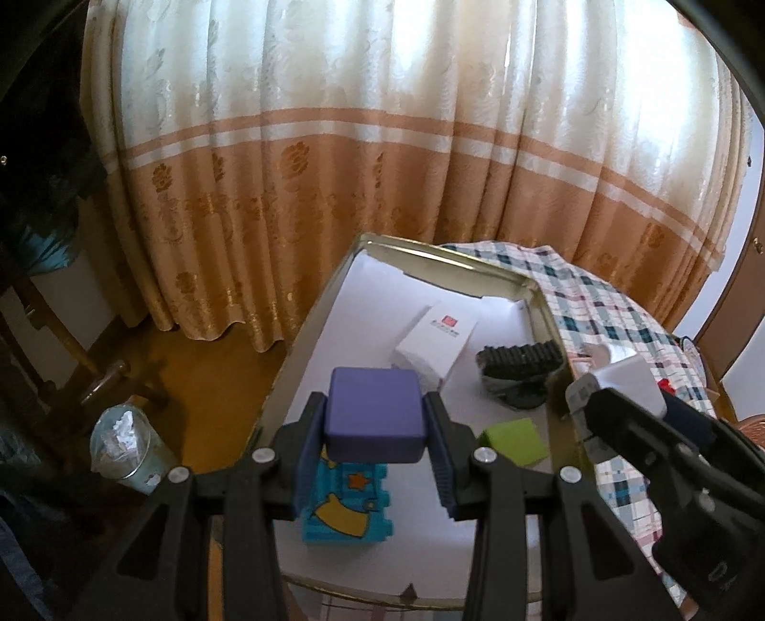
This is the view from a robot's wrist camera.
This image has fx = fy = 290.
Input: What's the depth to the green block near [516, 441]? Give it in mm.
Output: 152
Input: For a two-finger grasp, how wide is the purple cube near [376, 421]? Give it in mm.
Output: 36
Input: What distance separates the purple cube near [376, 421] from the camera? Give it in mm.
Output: 102
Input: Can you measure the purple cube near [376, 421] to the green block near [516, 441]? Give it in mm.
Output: 105
